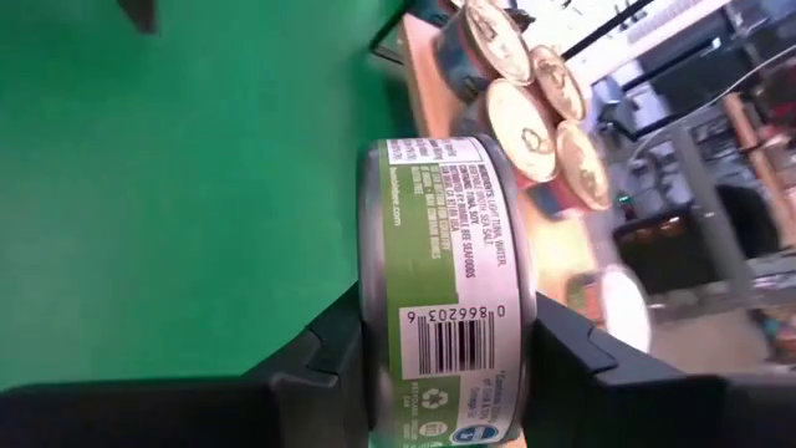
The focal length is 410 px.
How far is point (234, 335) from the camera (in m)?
0.209
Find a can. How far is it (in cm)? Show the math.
Location: (445, 279)
Endpoints: (361, 295), (535, 287)
Apparent size = √((535 - 361)² + (295 - 287)²) = 174 px
True size ≈ 3.4 cm
Depth = focal length × true size / apparent size = 410 × 3.4 / 174 = 8.0 cm
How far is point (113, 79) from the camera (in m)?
0.214
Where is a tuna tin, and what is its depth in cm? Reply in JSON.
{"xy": [504, 117], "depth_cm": 29.0}
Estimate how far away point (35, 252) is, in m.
0.170
